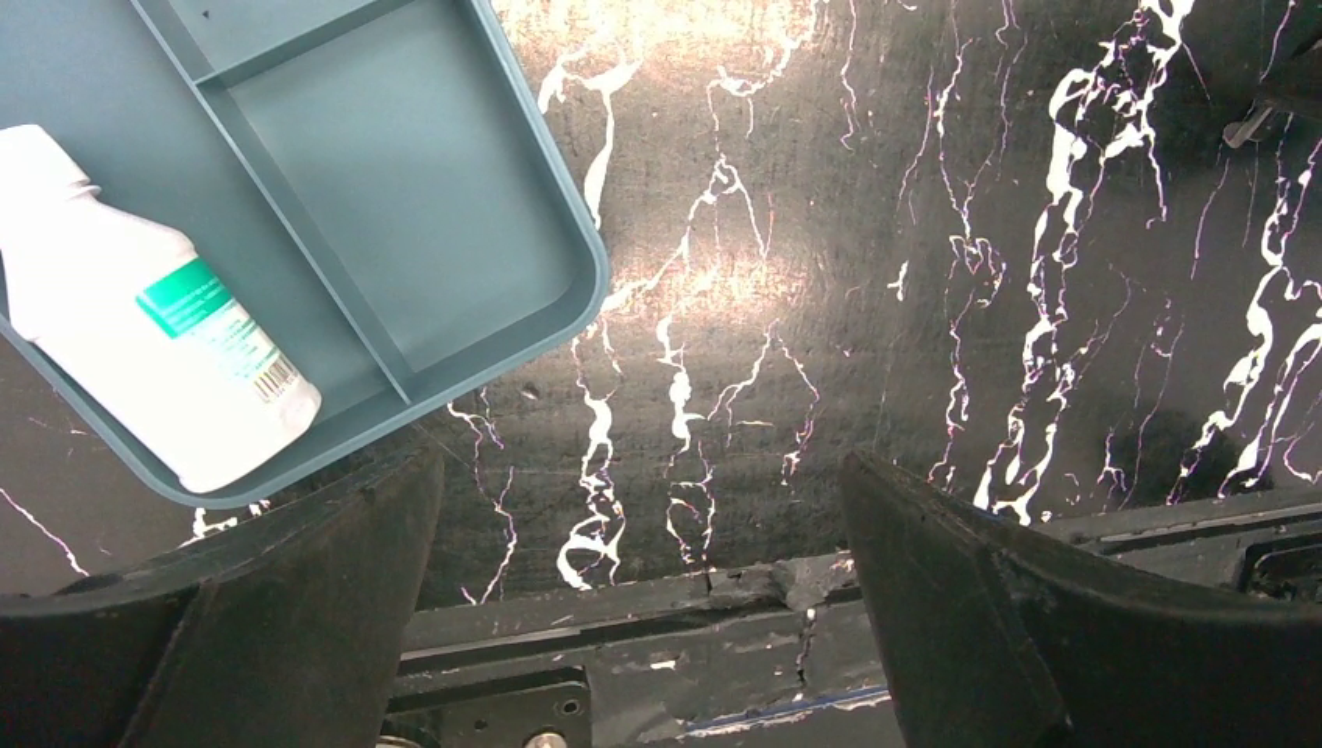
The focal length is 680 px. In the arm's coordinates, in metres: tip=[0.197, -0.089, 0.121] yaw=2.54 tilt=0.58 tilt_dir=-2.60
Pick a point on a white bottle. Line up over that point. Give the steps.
White bottle: at (122, 304)
Where the gripper would land: (564, 330)
Error right in the image: about -0.118 m
Error up in the image: about 0.027 m
Image right, in the arm's axes = (cos(yaw), sin(yaw)) = (cos(2.54), sin(2.54)) = (-0.824, 0.566)
Image up, in the arm's axes = (-sin(yaw), cos(yaw)) = (-0.566, -0.824)
Move = error right * image right + error up * image up = -0.118 * (-0.824, 0.566) + 0.027 * (-0.566, -0.824) = (0.082, -0.089) m
Target = tip + move = (0.197, -0.089) + (0.082, -0.089) = (0.279, -0.178) m
Distance to move = sqrt(0.082^2 + (-0.089)^2) = 0.121 m
Lined up before moving (within 0.02 m)? 0.121 >= 0.02, so no
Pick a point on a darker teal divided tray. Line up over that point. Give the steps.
Darker teal divided tray: at (434, 273)
Where the gripper would land: (564, 330)
Error right in the image: about -0.044 m
Error up in the image: about 0.023 m
Image right, in the arm's axes = (cos(yaw), sin(yaw)) = (cos(2.54), sin(2.54)) = (-0.824, 0.566)
Image up, in the arm's axes = (-sin(yaw), cos(yaw)) = (-0.566, -0.824)
Move = error right * image right + error up * image up = -0.044 * (-0.824, 0.566) + 0.023 * (-0.566, -0.824) = (0.023, -0.044) m
Target = tip + move = (0.197, -0.089) + (0.023, -0.044) = (0.220, -0.133) m
Distance to move = sqrt(0.023^2 + (-0.044)^2) = 0.050 m
Lined up before moving (within 0.02 m)? 0.050 >= 0.02, so no
